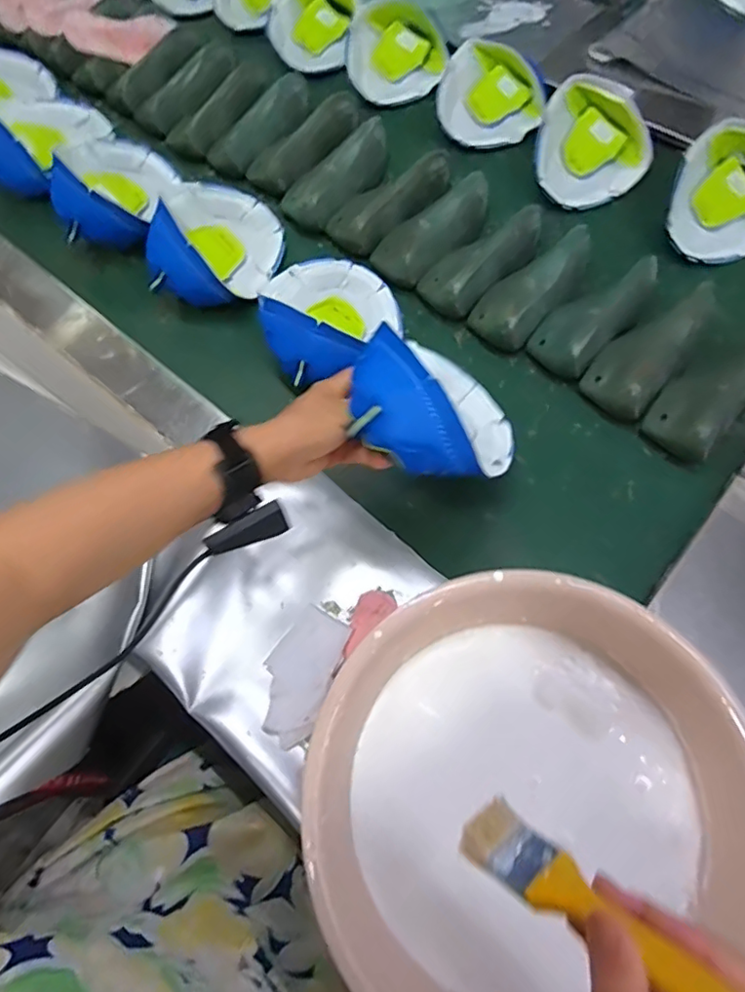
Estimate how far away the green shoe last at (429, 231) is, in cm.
78.8
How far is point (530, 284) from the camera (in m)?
0.707
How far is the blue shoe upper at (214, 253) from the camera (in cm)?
75.4
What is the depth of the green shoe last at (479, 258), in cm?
76.1
